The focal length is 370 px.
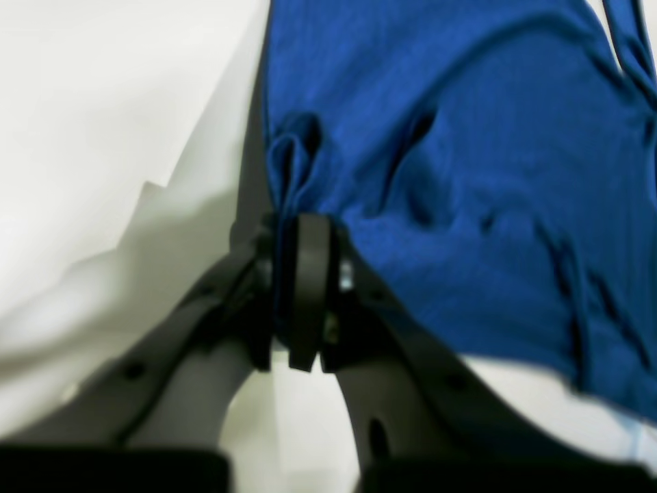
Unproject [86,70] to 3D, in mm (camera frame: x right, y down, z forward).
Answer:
(-79, -57, 115)

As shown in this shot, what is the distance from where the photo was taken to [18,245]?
0.108 m

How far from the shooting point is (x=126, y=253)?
0.128m

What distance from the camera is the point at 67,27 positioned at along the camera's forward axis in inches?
4.34

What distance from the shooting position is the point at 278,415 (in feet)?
0.578

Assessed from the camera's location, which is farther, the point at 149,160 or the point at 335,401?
the point at 335,401

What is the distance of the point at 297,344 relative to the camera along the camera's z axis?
101 mm

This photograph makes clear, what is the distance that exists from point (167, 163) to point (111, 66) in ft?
0.116

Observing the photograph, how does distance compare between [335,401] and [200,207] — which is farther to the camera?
[335,401]

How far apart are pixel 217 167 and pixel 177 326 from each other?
90 millimetres

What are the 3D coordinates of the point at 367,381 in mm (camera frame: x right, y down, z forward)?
(8, 30, 84)

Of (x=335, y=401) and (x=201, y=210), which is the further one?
(x=335, y=401)

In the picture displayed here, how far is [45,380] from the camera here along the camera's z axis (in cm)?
11.6

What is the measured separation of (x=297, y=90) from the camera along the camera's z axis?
6.19 inches

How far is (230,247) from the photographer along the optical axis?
0.153m

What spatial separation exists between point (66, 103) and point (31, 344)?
7.9 cm

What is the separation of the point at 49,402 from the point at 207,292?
8.6cm

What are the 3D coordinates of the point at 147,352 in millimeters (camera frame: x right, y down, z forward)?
(-32, 19, 63)

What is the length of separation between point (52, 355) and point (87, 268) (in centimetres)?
3.1

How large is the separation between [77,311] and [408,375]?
0.113 m

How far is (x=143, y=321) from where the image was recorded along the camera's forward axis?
134 mm
